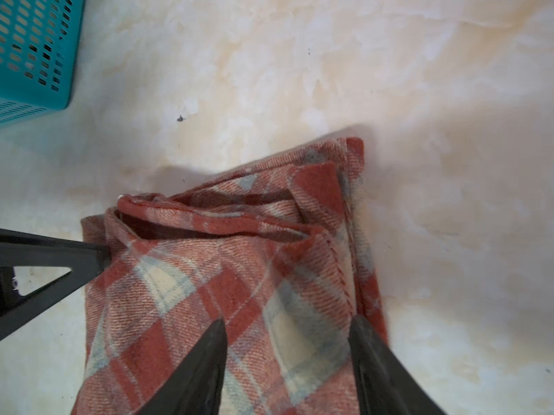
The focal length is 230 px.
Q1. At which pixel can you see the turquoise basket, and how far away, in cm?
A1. (x=18, y=54), 27.2cm

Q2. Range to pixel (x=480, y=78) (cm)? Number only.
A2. 12.7

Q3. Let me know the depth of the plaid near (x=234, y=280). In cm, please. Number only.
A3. 15.5

